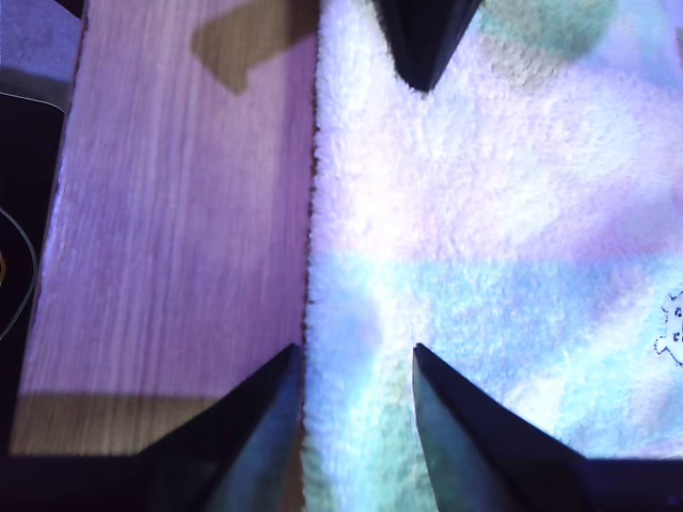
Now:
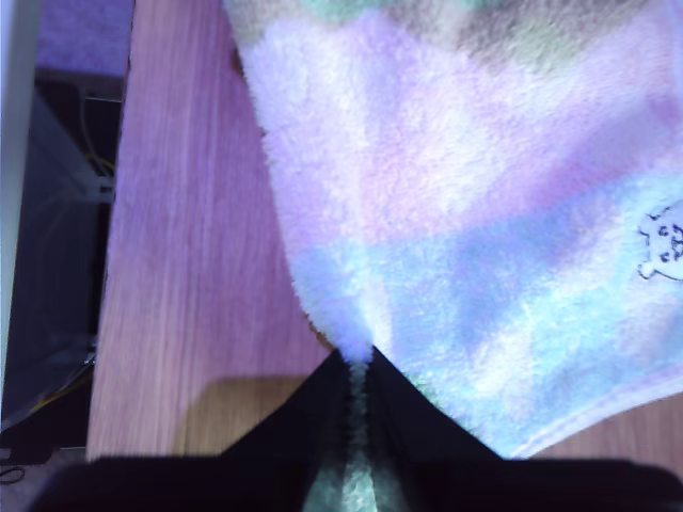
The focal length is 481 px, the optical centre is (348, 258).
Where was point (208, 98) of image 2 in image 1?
[185, 77]
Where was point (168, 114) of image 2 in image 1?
[132, 89]
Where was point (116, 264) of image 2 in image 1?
[53, 276]
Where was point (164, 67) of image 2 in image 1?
[131, 32]
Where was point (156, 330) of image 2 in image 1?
[105, 365]
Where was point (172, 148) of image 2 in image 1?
[136, 132]
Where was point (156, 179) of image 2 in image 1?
[113, 169]
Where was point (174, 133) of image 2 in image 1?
[140, 114]
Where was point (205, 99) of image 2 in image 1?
[181, 78]
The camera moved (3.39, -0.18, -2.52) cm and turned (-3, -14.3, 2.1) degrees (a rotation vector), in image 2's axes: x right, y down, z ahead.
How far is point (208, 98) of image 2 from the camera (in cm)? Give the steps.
Same point in image 1: (185, 77)
Lens distortion: small
Corrected for the turn = (185, 77) rotated by (3, 14.3, -2.1) degrees = (302, 62)
Disparity in x = 302 - 208 = 94 px
Pixels from centre = 302 - 348 = -46 px
Depth = (focal length * move right - pixels from centre * move ahead) / disparity = (481 * 3.39 - (-46) * (-2.52)) / 94 = (1630.59 - 115.92) / 94 = 1514.67 / 94 = 16.1 cm
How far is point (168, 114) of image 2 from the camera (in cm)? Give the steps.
Same point in image 1: (132, 89)
Lens distortion: small
Corrected for the turn = (132, 89) rotated by (3, 14.3, -2.1) degrees = (256, 80)
Disparity in x = 256 - 168 = 88 px
Pixels from centre = 256 - 348 = -92 px
Depth = (focal length * move right - pixels from centre * move ahead) / disparity = (481 * 3.39 - (-92) * (-2.52)) / 88 = (1630.59 - 231.84) / 88 = 1398.75 / 88 = 15.9 cm
